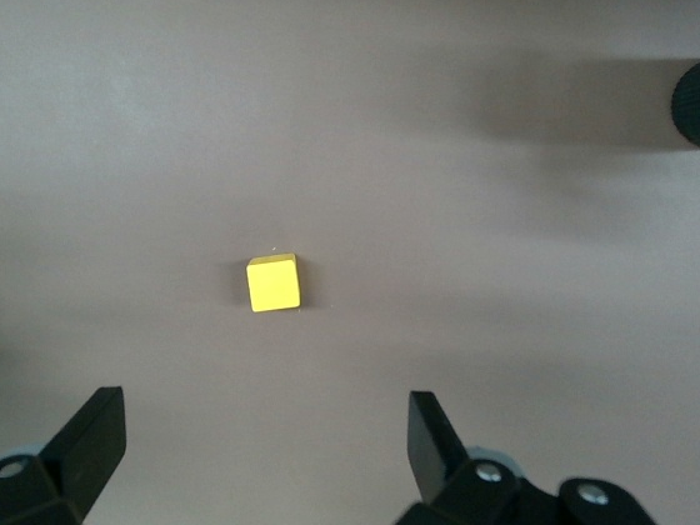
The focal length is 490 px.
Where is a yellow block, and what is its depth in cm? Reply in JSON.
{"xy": [273, 281], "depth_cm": 49.8}
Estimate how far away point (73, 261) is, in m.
0.555
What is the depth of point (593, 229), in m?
0.530
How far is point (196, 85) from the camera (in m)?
0.531
